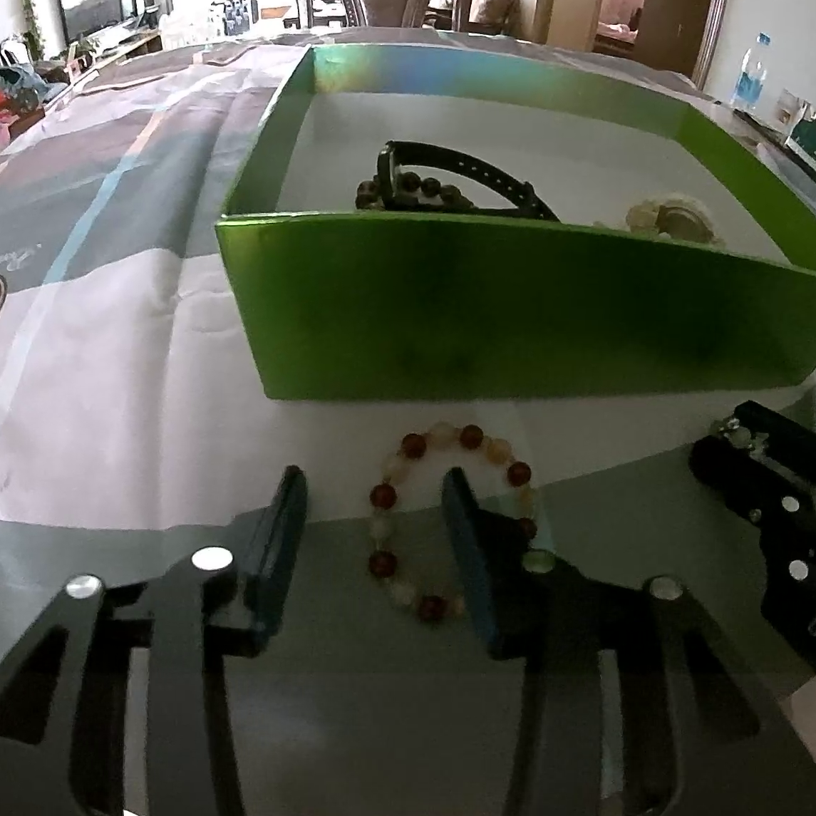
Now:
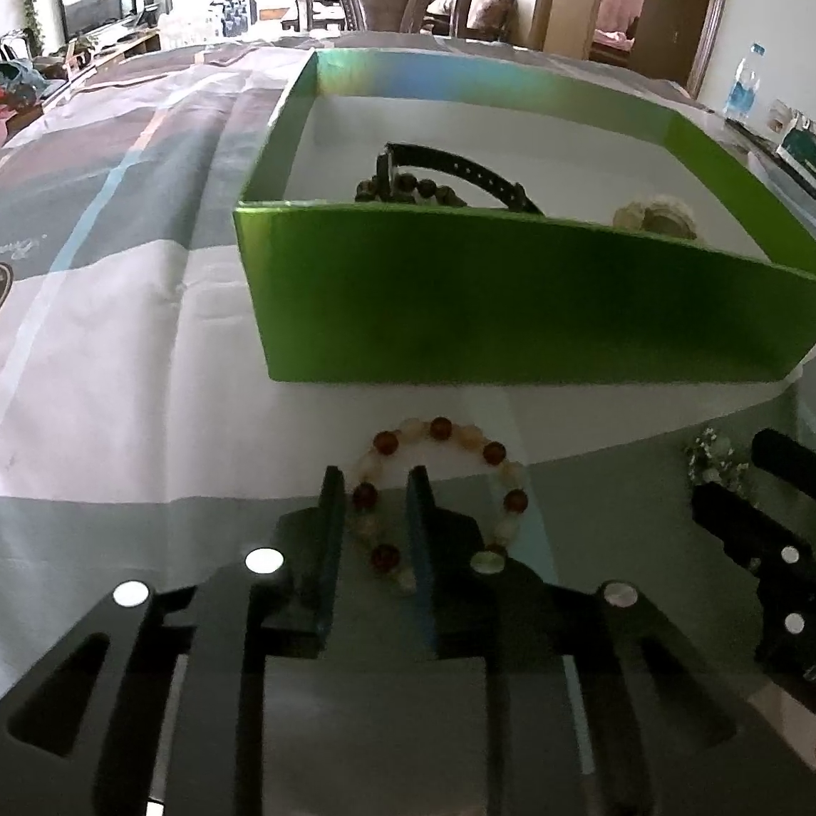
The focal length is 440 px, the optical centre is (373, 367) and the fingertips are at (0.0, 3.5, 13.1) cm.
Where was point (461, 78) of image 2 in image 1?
[464, 73]
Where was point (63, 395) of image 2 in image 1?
[56, 411]
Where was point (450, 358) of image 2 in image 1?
[456, 371]
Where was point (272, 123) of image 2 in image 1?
[262, 124]
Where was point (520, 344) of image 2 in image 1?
[531, 357]
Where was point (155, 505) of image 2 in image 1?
[152, 530]
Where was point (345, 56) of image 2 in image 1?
[344, 52]
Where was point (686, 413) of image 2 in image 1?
[704, 422]
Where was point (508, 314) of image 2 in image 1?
[518, 327]
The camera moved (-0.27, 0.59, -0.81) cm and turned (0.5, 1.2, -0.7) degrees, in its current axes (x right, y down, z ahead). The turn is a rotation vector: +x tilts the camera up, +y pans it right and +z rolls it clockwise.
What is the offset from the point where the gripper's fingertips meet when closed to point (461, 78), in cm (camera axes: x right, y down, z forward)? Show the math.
Match in image 1: (464, 73)
Lens distortion: too large to triangulate
Depth ≈ 23.5 cm
Right of the camera ≈ 5.7 cm
Down from the camera ≈ -18.6 cm
Offset = (right, down, depth) - fingertips = (5.7, -18.6, 23.5) - (0.0, 3.5, 13.1) = (5.7, -22.1, 10.4) cm
Between the fingers? no
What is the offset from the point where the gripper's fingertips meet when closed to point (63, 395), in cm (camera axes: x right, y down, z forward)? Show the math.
Match in image 1: (56, 411)
Lens distortion: too large to triangulate
Depth ≈ 14.7 cm
Right of the camera ≈ -12.7 cm
Down from the camera ≈ 1.2 cm
Offset = (right, down, depth) - fingertips = (-12.7, 1.2, 14.7) - (0.0, 3.5, 13.1) = (-12.7, -2.3, 1.6) cm
Between the fingers? no
